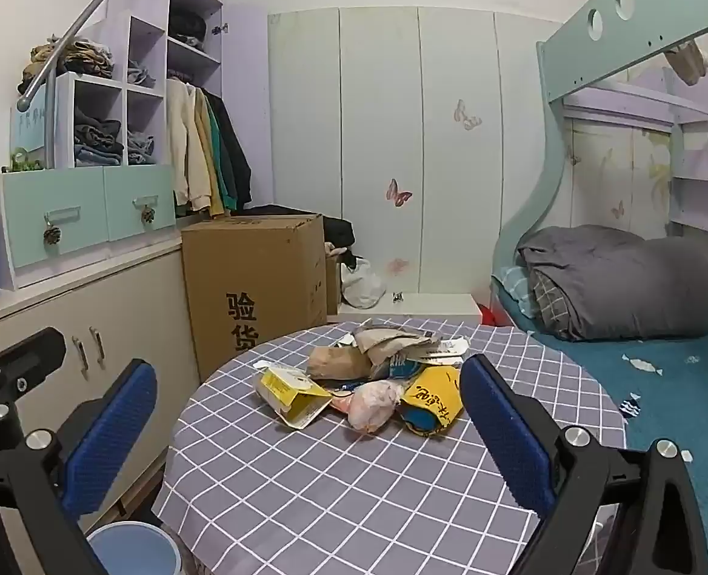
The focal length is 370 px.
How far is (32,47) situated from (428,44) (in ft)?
5.775

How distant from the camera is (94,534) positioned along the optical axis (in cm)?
55.4

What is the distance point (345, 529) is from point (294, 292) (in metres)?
0.973

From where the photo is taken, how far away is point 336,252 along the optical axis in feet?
5.361

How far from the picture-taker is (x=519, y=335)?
0.622m

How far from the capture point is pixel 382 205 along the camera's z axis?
1796 millimetres

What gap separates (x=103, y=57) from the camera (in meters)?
0.841

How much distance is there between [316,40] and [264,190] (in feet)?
2.729

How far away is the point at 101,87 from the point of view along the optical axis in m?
0.859

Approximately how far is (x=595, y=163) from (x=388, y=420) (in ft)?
6.071

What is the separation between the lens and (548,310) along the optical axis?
47.60 inches

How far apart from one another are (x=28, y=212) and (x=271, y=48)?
4.864 feet

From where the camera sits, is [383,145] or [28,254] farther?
[383,145]

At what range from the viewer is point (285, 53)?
63.50 inches

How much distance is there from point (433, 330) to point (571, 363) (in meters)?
0.261

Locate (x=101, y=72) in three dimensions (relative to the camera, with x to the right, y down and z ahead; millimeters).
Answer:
(-806, -692, 857)

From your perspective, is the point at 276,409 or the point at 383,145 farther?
the point at 383,145

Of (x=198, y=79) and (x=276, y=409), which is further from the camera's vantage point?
(x=198, y=79)

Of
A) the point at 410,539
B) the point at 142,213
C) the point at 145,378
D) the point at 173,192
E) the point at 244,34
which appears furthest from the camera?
the point at 244,34

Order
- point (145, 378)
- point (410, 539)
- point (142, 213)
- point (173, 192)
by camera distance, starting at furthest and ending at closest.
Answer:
point (173, 192) > point (142, 213) > point (410, 539) > point (145, 378)

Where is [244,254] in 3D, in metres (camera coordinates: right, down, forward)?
(-0.355, -0.105, 1.178)

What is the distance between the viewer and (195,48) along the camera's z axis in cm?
142.0

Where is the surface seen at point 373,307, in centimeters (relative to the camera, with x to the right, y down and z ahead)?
(9.1, 9.1, 171.0)
